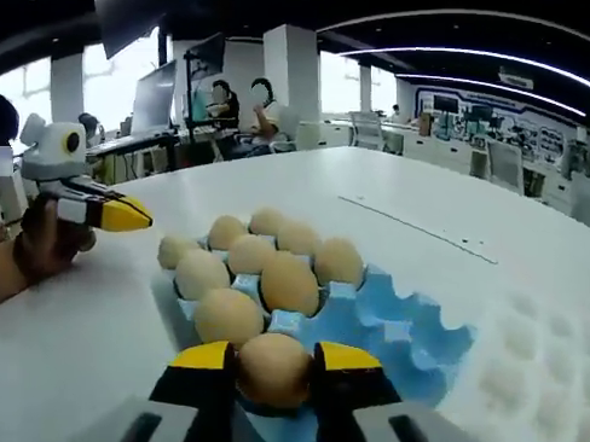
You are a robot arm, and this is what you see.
Checking: how far is the spot at pixel [423, 388] from my camera right now? No need to be exact. Spell it out.
one hundred one millimetres
Which is further off, the spot at pixel [277, 272] or the spot at pixel [71, 255]?
the spot at pixel [71, 255]
Compute the norm of the vector from the spot at pixel [423, 388] to the spot at pixel [461, 378]. No need to be exact. Spell it out.
twenty-three millimetres
